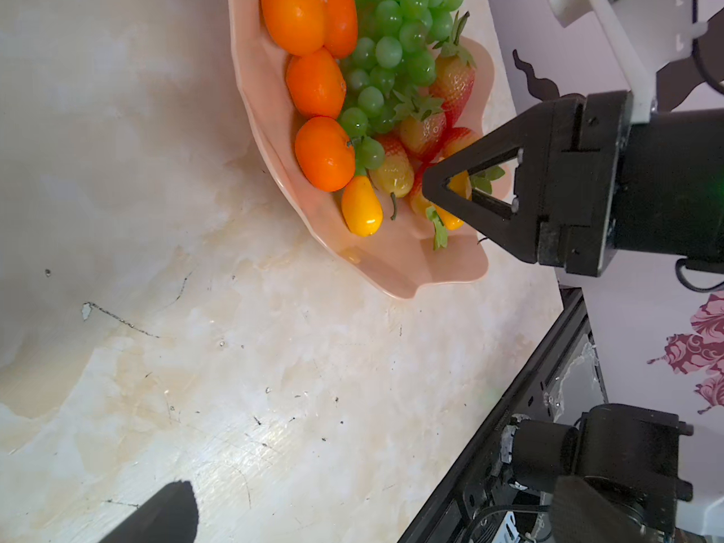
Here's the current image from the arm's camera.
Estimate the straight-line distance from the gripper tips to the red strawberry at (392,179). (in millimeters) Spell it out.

Two hundred twenty-three millimetres.

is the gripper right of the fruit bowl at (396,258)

No.

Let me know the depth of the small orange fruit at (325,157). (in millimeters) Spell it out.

Two hundred thirty-one millimetres.

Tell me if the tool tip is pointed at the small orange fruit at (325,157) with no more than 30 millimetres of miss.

No.

